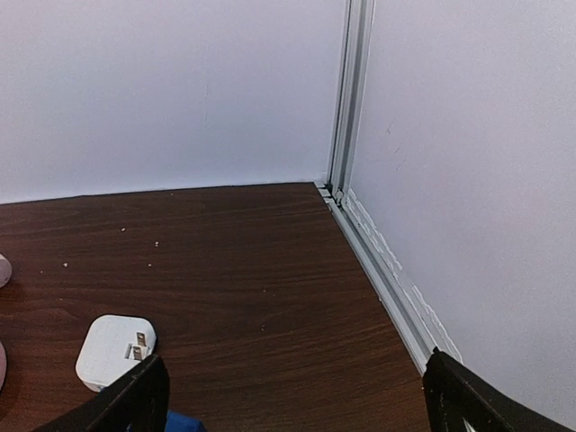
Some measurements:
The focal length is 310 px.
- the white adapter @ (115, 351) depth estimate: 18.3 centimeters
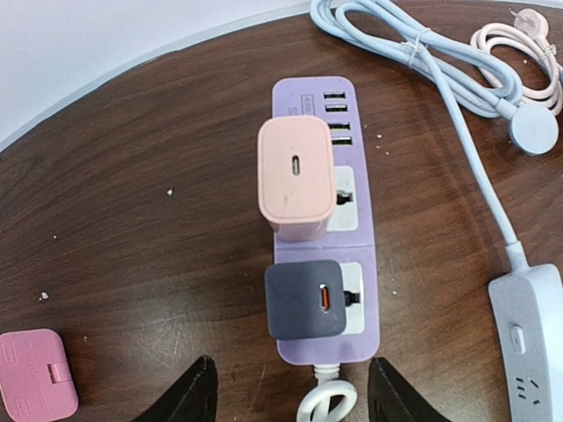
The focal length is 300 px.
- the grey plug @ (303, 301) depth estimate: 10.1 centimeters
